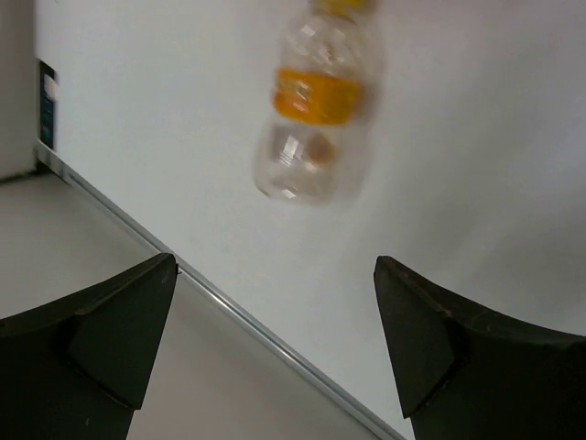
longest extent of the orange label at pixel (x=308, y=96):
0.053 m
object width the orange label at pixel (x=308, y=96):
0.030 m
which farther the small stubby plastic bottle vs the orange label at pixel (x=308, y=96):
the small stubby plastic bottle
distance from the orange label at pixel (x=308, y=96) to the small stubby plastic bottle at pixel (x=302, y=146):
0.076 m
